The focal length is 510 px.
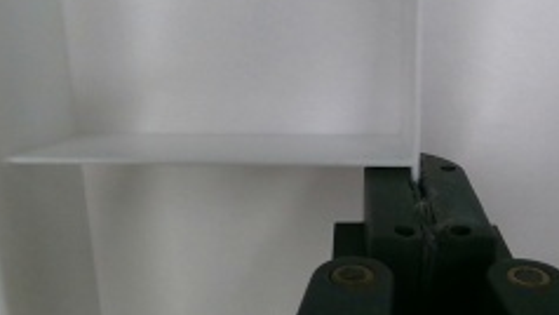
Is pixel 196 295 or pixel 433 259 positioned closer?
pixel 433 259

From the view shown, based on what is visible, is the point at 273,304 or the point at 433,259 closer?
the point at 433,259

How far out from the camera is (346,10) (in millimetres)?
174

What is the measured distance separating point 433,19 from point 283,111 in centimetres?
6.1

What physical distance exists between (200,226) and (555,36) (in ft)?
0.475

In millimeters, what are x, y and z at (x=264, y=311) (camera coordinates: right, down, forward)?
(-5, 59, 195)

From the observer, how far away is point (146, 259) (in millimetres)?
203

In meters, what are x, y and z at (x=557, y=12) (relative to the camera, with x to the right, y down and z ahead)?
(0.095, -0.050, 0.162)

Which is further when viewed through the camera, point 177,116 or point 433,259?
point 177,116

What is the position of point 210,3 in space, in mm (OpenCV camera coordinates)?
(-23, -53, 184)

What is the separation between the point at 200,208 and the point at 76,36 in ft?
0.245

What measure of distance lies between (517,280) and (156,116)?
0.489ft

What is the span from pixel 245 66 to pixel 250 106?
1.4cm

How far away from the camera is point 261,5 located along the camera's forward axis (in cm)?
18.0

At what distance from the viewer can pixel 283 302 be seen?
0.194m

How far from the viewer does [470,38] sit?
168 mm

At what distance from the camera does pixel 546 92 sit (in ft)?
0.547

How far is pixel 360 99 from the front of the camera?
17.7 centimetres

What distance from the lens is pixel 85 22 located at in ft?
0.635

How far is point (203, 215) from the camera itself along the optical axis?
0.195 m
